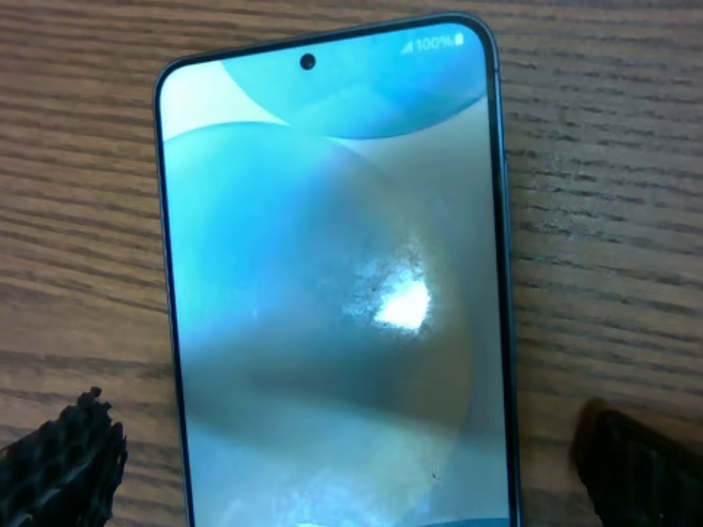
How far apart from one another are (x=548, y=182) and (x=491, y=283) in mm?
25

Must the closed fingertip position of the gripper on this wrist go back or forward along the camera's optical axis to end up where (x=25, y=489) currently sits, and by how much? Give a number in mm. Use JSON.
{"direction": "back", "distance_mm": 27}

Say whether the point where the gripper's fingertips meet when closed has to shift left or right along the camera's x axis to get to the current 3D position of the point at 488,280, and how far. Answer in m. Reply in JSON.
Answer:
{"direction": "right", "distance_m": 0.025}

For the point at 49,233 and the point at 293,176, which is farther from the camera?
the point at 49,233

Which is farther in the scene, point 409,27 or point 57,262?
point 57,262

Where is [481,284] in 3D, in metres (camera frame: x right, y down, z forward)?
(0.026, 0.004, 0.094)

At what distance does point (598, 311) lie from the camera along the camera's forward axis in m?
0.10

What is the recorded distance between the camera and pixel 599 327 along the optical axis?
0.10 meters

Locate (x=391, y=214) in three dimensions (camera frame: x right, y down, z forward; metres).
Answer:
(0.008, -0.010, 0.096)

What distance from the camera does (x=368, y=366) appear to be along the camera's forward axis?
99 millimetres

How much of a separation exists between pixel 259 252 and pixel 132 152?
47 mm

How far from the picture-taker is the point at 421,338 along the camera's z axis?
0.10 m

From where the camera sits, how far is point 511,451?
9.5 centimetres

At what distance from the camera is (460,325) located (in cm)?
9.5

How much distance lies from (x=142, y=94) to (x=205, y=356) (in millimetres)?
67

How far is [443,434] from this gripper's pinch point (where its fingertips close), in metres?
0.02

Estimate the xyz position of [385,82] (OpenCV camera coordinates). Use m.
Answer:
(0.007, -0.036, 0.094)

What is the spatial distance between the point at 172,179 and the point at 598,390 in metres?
0.10

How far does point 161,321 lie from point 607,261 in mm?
104

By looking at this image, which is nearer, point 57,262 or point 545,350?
point 545,350

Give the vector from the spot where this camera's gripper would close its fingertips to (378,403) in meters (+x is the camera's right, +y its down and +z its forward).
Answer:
(0.004, -0.005, 0.004)

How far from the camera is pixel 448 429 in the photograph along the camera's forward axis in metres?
0.10

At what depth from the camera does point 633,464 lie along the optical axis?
81mm

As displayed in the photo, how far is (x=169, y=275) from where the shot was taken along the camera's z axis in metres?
0.11
